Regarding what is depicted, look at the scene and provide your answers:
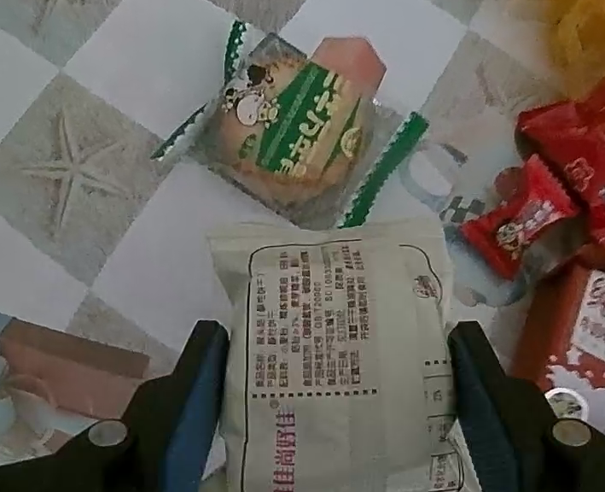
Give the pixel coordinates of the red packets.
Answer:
(601, 160)

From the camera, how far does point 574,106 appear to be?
19.2cm

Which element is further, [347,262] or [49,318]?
[49,318]

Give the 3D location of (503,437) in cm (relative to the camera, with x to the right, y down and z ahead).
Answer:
(3.2, 3.2, 7.8)

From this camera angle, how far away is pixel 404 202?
0.195 m

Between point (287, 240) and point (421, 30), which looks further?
point (421, 30)

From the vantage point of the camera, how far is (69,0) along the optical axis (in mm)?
195

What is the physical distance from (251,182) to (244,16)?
0.260 ft

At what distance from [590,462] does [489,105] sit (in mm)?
175

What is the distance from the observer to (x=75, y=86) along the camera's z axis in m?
0.188

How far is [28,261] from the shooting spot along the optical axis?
17.4cm

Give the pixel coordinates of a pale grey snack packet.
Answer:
(336, 365)

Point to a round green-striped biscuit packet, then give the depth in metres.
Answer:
(293,134), 0.173 metres

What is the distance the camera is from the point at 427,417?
10.2 cm

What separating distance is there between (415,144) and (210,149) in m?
0.080

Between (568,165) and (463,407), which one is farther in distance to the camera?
(568,165)

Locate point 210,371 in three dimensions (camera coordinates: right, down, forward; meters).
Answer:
(-0.019, 0.025, 0.102)

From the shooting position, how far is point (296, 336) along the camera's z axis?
0.363 ft

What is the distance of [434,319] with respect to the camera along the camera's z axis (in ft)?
0.361

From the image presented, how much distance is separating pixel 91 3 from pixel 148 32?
32 millimetres
